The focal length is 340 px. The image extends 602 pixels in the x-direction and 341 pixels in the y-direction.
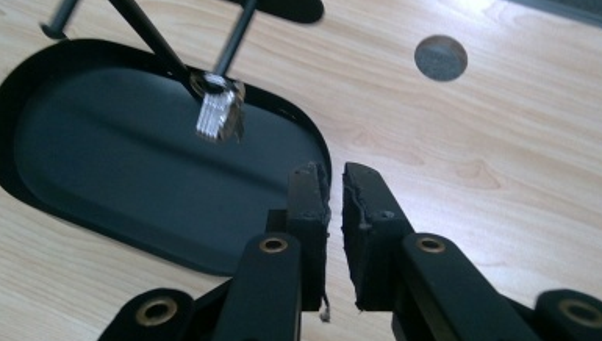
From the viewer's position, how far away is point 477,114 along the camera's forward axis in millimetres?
305

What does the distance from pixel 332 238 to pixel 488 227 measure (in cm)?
13.1

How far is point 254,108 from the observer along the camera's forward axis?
0.311m

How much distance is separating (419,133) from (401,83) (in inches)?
2.01

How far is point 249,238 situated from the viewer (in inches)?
11.16

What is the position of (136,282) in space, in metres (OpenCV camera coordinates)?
(-0.135, 0.092, 0.278)

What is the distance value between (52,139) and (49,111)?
0.029m

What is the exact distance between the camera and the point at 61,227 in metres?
0.291

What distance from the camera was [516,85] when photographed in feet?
1.022

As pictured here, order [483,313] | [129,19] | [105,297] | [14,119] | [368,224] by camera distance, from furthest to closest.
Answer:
[14,119] → [105,297] → [129,19] → [368,224] → [483,313]

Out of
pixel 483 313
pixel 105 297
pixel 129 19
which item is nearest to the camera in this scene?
pixel 483 313

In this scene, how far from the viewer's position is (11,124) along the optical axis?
0.307 m

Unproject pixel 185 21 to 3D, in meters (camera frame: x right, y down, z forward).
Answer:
(-0.114, -0.148, 0.337)

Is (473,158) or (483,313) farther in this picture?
(473,158)

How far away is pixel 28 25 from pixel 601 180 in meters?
0.556

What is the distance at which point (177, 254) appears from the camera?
0.282 metres

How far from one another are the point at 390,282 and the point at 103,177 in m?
0.294

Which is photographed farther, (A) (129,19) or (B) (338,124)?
(B) (338,124)

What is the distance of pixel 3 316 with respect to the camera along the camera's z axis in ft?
0.900

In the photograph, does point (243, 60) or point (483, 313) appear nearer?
point (483, 313)

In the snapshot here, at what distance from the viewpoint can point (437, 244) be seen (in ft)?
0.236

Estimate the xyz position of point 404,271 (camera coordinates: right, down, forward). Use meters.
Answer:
(0.021, 0.021, 0.070)

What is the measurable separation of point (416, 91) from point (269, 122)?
0.138 m
